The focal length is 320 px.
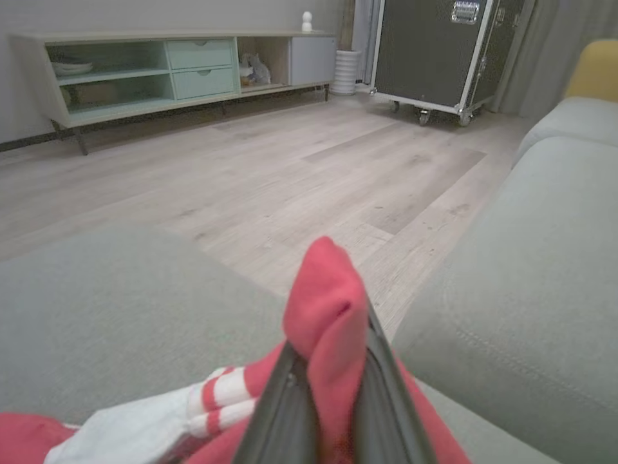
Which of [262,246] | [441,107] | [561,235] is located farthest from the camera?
[441,107]

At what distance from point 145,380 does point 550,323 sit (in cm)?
42.6

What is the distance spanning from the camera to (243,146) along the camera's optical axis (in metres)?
1.792

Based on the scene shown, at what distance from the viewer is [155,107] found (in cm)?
175.5

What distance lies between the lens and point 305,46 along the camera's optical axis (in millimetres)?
2353

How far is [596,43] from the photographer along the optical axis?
1.763m

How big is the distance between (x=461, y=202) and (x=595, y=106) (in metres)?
0.940

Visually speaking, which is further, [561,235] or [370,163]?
[370,163]

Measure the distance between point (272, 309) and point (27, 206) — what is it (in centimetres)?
133.3

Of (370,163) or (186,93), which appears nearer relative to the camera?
(370,163)

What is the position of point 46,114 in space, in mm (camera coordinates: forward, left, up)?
(1658, 1284, 574)

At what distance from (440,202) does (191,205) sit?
1006 mm

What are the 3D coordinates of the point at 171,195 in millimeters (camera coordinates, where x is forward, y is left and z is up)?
(1312, 541, 141)

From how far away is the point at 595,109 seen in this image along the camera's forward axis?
56.96 inches

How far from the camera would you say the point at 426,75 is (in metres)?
2.123

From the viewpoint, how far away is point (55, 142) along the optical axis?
5.823 ft

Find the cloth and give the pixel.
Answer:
[326,309]

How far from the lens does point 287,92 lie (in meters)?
2.965
